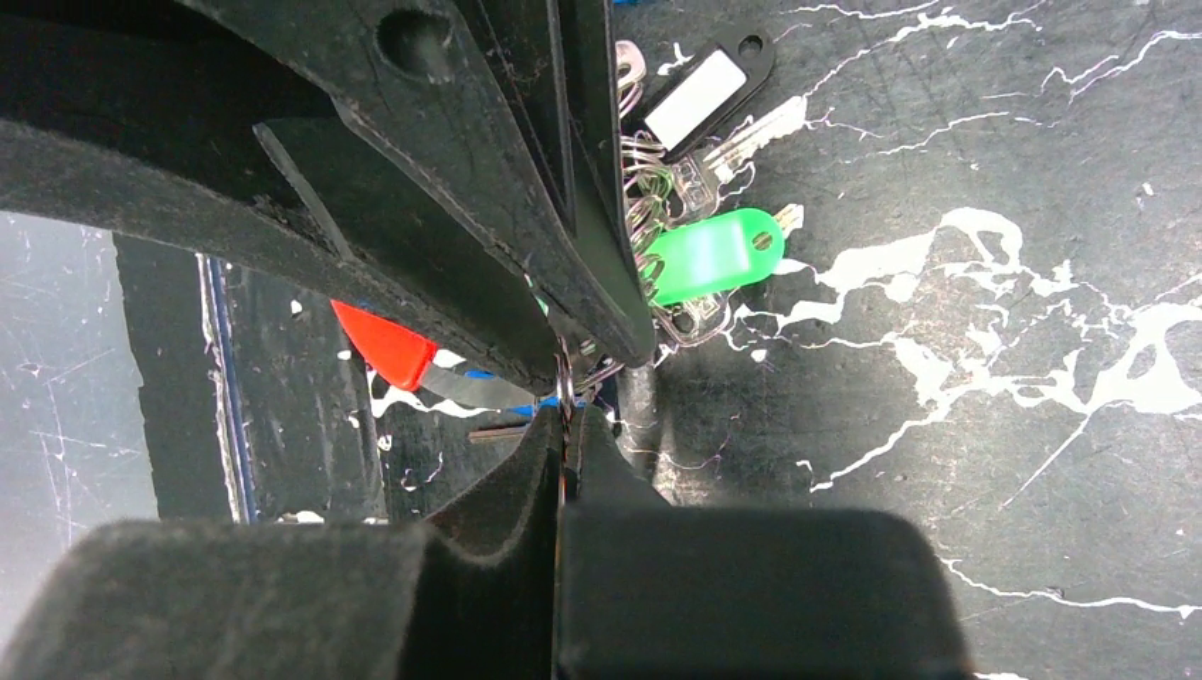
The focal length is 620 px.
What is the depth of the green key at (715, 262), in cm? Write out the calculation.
True span ≈ 1.9 cm
Edge pixels: (703, 219), (724, 290)
Span in the image = √((724 - 703)² + (290 - 219)²) = 74 px
Distance = focal length × true span / span in the image = 620 × 1.9 / 74 = 15.9 cm
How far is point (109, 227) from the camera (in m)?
0.084
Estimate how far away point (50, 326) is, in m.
0.293
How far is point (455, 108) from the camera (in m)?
0.076
